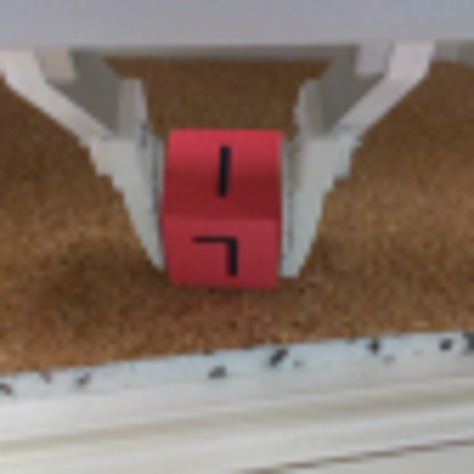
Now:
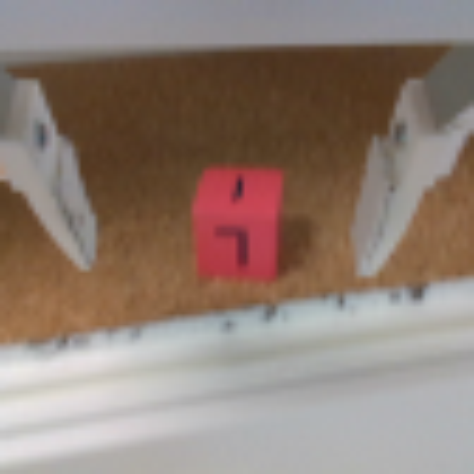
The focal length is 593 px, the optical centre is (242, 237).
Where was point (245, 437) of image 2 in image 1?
out of view
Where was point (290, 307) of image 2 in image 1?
[306, 347]
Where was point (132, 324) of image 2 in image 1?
[82, 360]
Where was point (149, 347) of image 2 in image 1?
[104, 395]
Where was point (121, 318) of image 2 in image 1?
[66, 352]
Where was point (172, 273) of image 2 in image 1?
[144, 294]
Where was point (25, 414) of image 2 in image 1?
out of view
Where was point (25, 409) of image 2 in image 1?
out of view
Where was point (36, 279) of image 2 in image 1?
out of view
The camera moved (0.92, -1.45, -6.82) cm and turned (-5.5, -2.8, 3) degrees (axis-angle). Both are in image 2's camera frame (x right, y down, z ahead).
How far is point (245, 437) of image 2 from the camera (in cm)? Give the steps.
Match in image 1: out of view, so can't triangulate
Depth by eye ≈ 21.3 cm
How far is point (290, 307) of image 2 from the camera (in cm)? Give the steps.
Match in image 1: (306, 347)
Lens distortion: small
Without the rotation = (306, 347) rotated by (5.5, 2.8, -3) degrees = (339, 285)
Shift in x = 339 - 290 = 49 px
Pixels from centre = 339 - 242 = 97 px
Depth = (focal length × move right - pixels from centre × move ahead) / shift = (593 × 0.92 - 97 × (-6.82)) / 49 = (545.56 - (-661.54)) / 49 = 1207.1 / 49 = 24.6 cm
